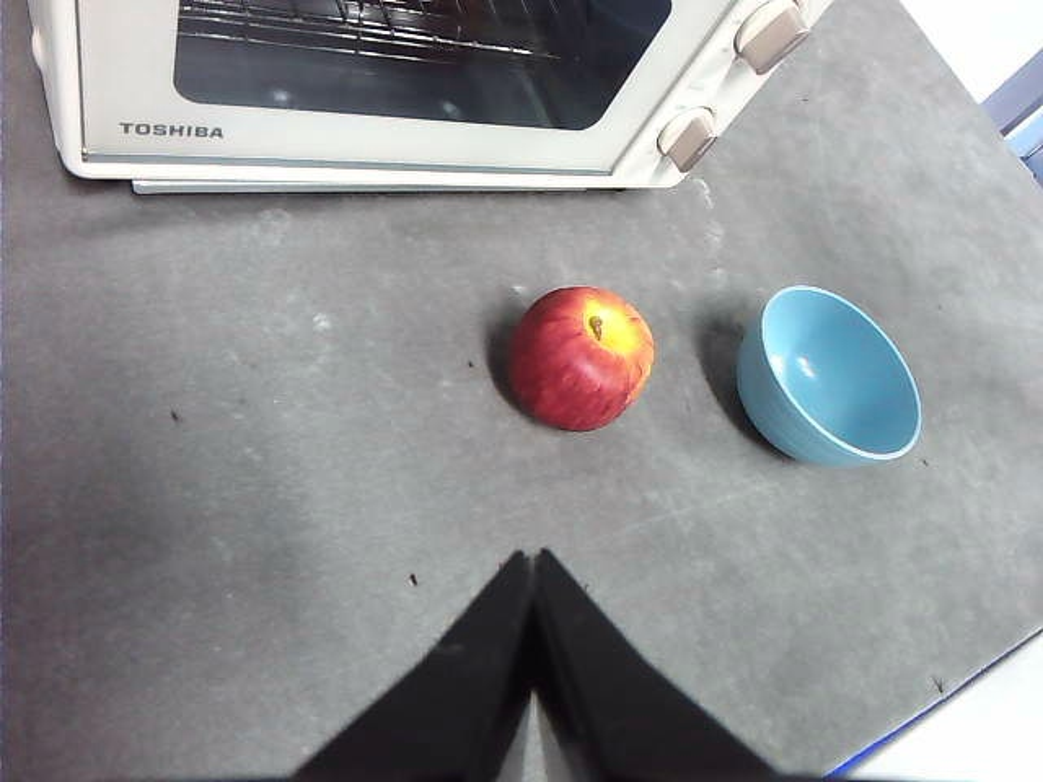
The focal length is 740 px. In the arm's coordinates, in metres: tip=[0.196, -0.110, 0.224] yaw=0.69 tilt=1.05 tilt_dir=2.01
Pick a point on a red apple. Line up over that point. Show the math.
Red apple: at (582, 359)
Where the gripper would land: (318, 781)
Error right in the image ~ 0.086 m
Error up in the image ~ 0.179 m
Image right, in the arm's axes = (cos(yaw), sin(yaw)) = (cos(0.69), sin(0.69)) = (0.771, 0.637)
Image up, in the arm's axes = (-sin(yaw), cos(yaw)) = (-0.637, 0.771)
Move = error right * image right + error up * image up = 0.086 * (0.771, 0.637) + 0.179 * (-0.637, 0.771) = (-0.048, 0.193) m
Goal = tip + move = (0.196, -0.110) + (-0.048, 0.193) = (0.148, 0.083) m
Length of the move = sqrt((-0.048)**2 + 0.193**2) = 0.199 m
Lined up before the move (within 0.02 m)? 0.199 >= 0.02, so no
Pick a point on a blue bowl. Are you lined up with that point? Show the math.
Blue bowl: at (827, 375)
Where the gripper would land: (318, 781)
Error right in the image ~ 0.299 m
Error up in the image ~ 0.264 m
Image right, in the arm's axes = (cos(yaw), sin(yaw)) = (cos(0.69), sin(0.69)) = (0.771, 0.637)
Image up, in the arm's axes = (-sin(yaw), cos(yaw)) = (-0.637, 0.771)
Move = error right * image right + error up * image up = 0.299 * (0.771, 0.637) + 0.264 * (-0.637, 0.771) = (0.062, 0.394) m
Goal = tip + move = (0.196, -0.110) + (0.062, 0.394) = (0.258, 0.284) m
Length of the move = sqrt(0.062**2 + 0.394**2) = 0.399 m
Lined up (within 0.02 m)? 0.399 >= 0.02, so no
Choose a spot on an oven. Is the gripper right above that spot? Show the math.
Oven: at (391, 83)
Where the gripper would land: (318, 781)
Error right in the image ~ -0.031 m, ignoring height (the point only appears right of the landing spot because of the viewpoint)
Error up in the image ~ 0.281 m
Image right, in the arm's axes = (cos(yaw), sin(yaw)) = (cos(0.69), sin(0.69)) = (0.771, 0.637)
Image up, in the arm's axes = (-sin(yaw), cos(yaw)) = (-0.637, 0.771)
Move = error right * image right + error up * image up = -0.031 * (0.771, 0.637) + 0.281 * (-0.637, 0.771) = (-0.203, 0.197) m
Goal = tip + move = (0.196, -0.110) + (-0.203, 0.197) = (-0.007, 0.087) m
Length of the move = sqrt((-0.203)**2 + 0.197**2) = 0.283 m
Lined up (within 0.02 m)? 0.283 >= 0.02, so no
